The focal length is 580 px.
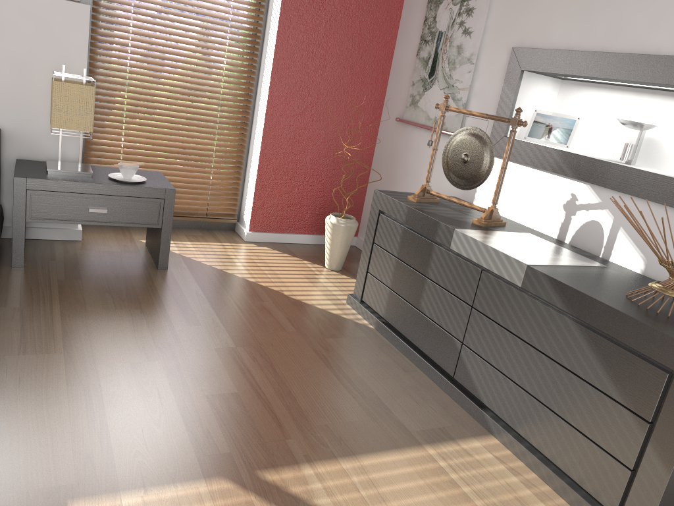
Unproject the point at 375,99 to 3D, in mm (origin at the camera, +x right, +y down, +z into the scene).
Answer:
(250, -998, 3791)

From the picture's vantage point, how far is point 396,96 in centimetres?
370

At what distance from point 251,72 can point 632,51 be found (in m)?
2.15

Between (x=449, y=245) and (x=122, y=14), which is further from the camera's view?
(x=122, y=14)

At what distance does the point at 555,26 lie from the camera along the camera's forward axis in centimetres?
258

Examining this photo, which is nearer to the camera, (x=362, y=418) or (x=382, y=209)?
(x=362, y=418)

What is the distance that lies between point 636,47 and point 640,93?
311 millimetres

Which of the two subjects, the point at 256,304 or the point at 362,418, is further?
the point at 256,304

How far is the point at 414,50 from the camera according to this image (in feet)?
11.6

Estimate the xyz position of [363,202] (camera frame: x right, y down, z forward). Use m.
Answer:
(0.18, -0.35, 4.01)

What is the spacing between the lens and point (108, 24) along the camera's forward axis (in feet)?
10.5

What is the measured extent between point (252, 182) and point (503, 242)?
1.92 meters

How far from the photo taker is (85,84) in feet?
9.31

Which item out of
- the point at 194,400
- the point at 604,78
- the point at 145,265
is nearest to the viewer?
the point at 194,400

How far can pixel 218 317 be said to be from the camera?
2553mm

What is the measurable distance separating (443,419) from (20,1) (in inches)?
104

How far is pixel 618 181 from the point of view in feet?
7.43

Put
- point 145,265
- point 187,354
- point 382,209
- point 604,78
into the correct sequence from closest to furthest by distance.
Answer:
point 187,354 → point 604,78 → point 382,209 → point 145,265

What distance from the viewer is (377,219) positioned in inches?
110

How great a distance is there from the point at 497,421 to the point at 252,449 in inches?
34.2

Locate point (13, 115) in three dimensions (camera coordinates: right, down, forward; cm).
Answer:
(-158, -67, 285)

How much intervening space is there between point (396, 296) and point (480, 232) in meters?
0.53

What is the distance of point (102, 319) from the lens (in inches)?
92.3
